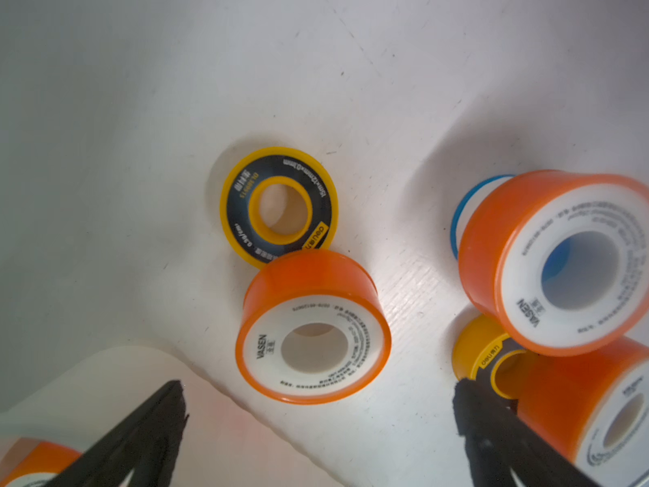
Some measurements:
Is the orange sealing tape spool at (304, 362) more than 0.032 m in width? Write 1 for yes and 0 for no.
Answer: 1
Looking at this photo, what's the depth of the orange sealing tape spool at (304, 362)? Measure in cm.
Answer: 13.2 cm from the camera.
